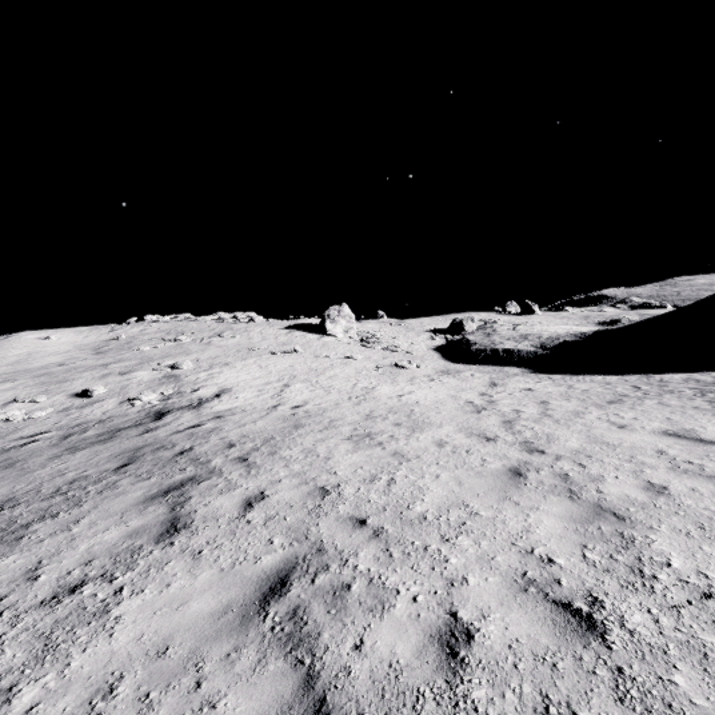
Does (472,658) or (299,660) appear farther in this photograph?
(299,660)

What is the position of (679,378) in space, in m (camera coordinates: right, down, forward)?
(16.44, 1.07, 20.75)

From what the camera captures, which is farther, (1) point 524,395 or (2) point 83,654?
(1) point 524,395

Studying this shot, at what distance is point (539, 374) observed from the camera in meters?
24.6

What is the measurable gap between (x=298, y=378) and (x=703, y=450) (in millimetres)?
18599

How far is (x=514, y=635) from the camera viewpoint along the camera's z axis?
11.1 ft

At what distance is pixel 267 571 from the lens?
4.85 meters

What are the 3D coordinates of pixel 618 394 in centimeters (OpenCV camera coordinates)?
(981, 139, 1546)

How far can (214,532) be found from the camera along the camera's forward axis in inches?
234

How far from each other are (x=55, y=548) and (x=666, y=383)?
73.1 feet

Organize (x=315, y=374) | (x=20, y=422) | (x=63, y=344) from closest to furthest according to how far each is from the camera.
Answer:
(x=20, y=422)
(x=315, y=374)
(x=63, y=344)

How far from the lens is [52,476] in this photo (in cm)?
978

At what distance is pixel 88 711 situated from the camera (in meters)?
3.38

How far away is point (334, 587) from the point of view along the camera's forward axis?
438cm

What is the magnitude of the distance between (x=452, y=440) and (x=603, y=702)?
259 inches

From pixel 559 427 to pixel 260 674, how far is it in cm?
828

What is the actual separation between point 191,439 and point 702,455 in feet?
36.4

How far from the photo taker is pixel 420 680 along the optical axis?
3138 mm

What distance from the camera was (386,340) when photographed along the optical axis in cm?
3629

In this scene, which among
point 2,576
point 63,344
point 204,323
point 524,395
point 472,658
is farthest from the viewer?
point 204,323

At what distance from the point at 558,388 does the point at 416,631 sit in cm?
1641

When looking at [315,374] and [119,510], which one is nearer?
[119,510]

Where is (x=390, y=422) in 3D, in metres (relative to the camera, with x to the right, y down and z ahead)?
(0.93, 1.76, 11.72)
